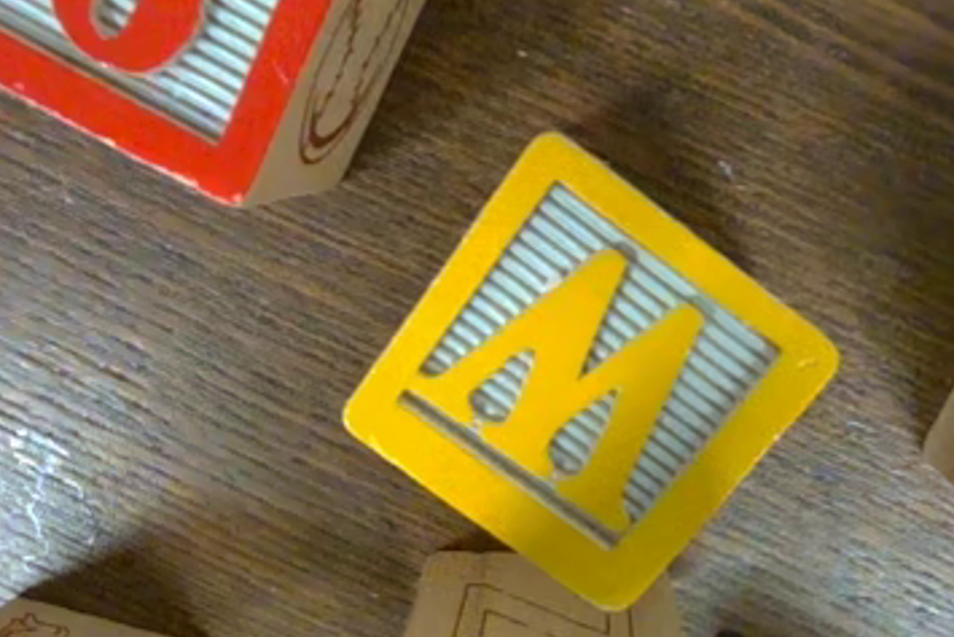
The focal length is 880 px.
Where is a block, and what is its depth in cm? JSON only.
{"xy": [592, 380], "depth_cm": 7.0}
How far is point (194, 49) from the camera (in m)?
0.07
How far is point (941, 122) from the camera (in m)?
0.09
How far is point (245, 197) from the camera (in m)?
0.07
